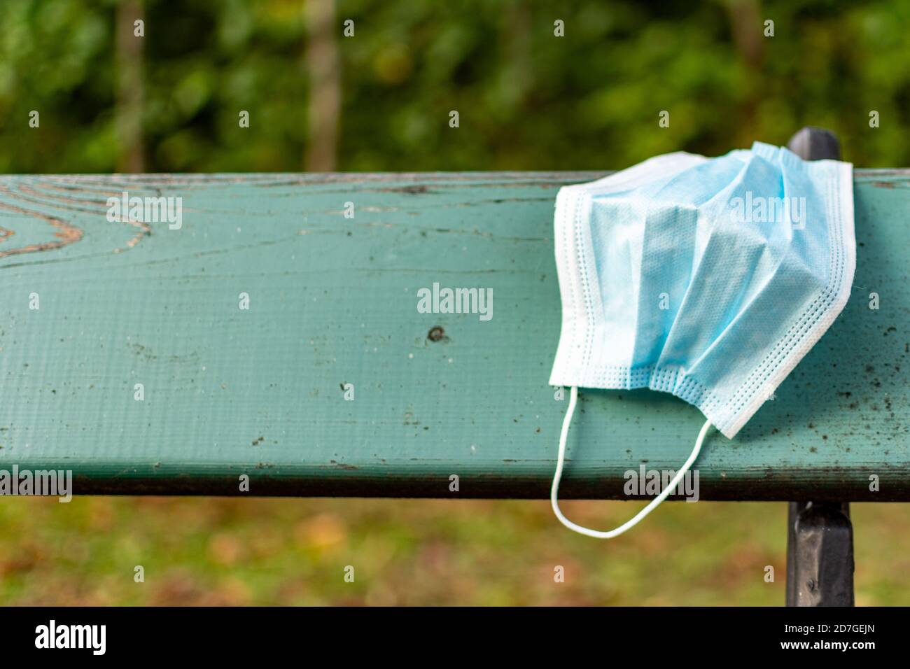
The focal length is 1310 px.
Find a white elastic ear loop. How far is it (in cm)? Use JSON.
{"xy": [637, 515], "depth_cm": 65.1}
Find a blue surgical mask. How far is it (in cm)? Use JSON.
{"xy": [700, 281], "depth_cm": 64.7}
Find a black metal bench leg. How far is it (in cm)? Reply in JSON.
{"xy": [820, 520], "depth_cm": 67.5}
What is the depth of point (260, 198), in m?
0.730
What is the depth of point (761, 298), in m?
0.640
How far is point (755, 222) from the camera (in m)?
0.650
